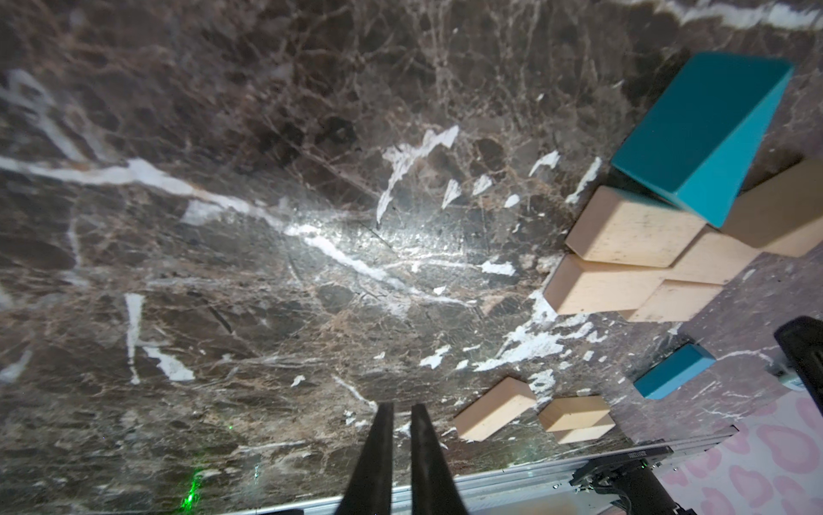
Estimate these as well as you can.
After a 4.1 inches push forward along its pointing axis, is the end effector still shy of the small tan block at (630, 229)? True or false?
false
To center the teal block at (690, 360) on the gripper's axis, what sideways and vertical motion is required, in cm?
right 24.8 centimeters; down 9.7 centimeters
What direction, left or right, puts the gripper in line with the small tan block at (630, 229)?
right
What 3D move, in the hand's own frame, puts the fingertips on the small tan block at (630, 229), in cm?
right 10.1 centimeters; up 4.1 centimeters; forward 5.6 centimeters
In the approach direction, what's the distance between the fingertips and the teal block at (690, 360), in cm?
12.1 centimeters
